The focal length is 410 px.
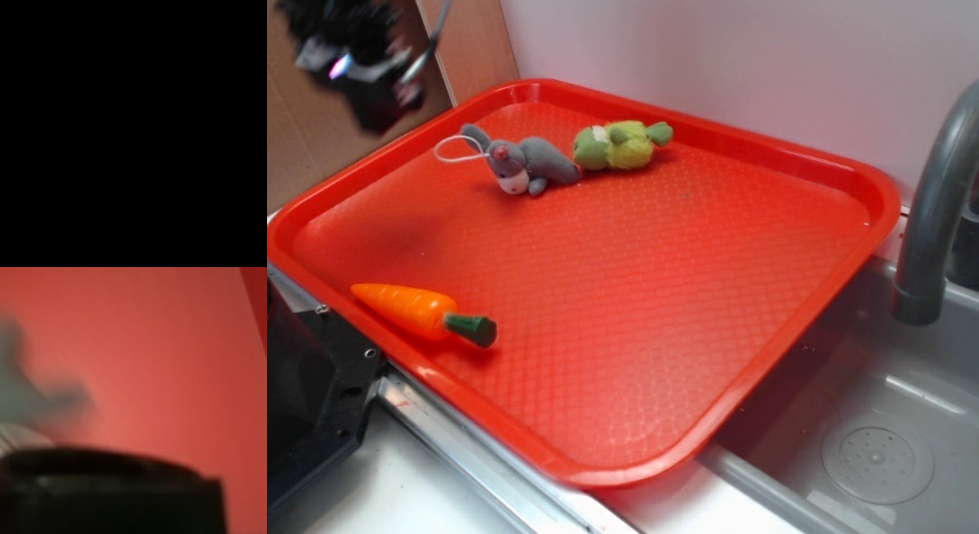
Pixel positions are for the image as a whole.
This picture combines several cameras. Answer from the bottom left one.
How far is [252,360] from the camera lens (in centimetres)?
18.8

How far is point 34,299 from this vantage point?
18.0cm

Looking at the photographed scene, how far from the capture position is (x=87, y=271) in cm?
18.6

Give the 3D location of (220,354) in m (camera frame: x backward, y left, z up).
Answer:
(-0.186, -0.038, 0.020)

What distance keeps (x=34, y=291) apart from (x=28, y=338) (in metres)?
0.021

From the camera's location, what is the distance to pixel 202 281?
0.192 metres

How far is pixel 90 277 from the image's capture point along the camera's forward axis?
0.185 metres

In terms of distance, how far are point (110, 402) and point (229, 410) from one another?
0.052m

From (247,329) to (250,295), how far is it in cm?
1.6

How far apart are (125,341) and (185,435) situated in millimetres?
48

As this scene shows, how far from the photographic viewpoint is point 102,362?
178mm

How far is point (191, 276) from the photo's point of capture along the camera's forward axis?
0.192 m

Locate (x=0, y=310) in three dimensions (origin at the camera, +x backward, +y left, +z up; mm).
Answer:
(-177, 57, 39)

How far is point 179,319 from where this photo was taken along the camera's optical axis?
187 mm

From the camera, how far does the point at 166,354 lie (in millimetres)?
183

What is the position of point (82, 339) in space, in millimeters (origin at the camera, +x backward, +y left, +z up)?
(-179, 22, 26)
